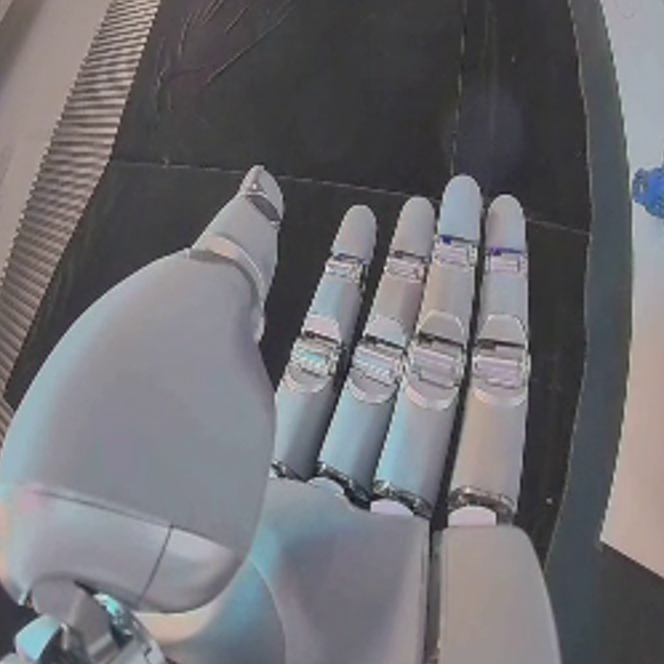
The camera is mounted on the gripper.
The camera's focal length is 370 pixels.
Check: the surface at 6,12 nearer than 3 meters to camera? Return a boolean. True
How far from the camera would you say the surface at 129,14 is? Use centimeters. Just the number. 118.4
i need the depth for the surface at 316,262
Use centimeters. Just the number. 75.2
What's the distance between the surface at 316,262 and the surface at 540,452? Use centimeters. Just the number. 51.9
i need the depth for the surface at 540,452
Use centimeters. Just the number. 59.5
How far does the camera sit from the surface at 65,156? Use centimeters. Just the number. 115.4
